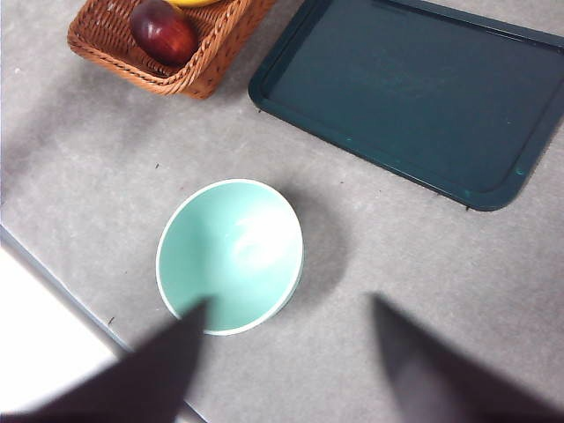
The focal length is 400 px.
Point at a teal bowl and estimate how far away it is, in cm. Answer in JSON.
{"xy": [230, 248], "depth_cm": 36.3}
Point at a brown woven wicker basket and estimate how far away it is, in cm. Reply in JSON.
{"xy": [99, 37], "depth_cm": 45.2}
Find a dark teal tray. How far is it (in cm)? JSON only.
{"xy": [441, 94], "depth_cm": 34.7}
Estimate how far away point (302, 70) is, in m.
0.40
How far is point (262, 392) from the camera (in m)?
0.32
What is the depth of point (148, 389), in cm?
7.6
